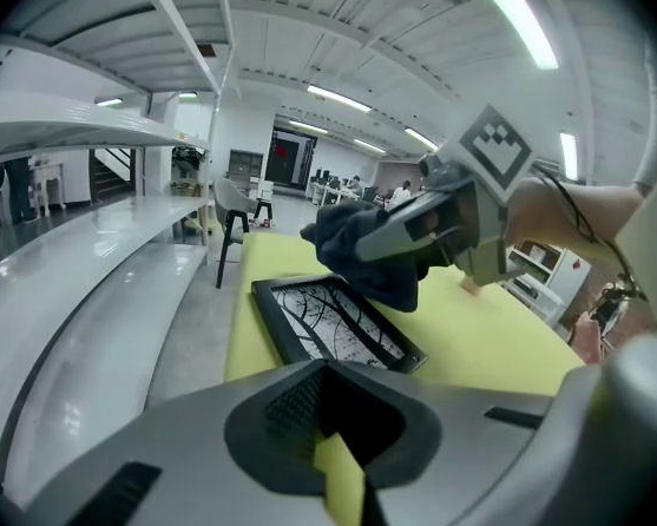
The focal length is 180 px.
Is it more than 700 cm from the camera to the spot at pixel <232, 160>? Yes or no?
no
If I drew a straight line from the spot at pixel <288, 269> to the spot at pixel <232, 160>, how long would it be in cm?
499.3 cm
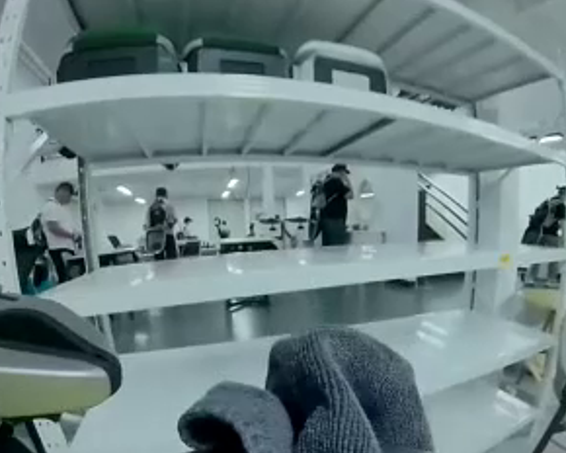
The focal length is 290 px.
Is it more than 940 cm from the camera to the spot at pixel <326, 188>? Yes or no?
no
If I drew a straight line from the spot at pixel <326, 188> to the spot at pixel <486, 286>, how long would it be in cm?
280.7 cm
